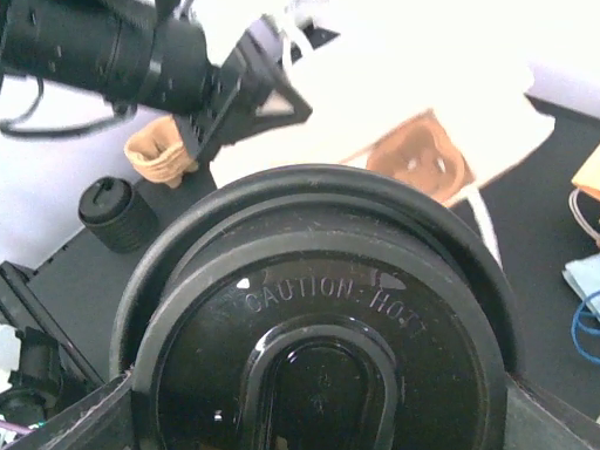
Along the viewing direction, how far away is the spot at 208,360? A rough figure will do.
Approximately 3 inches.
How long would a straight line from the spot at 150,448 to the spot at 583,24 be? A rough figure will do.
Approximately 29 inches.
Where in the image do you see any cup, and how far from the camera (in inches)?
318,387, 3 inches
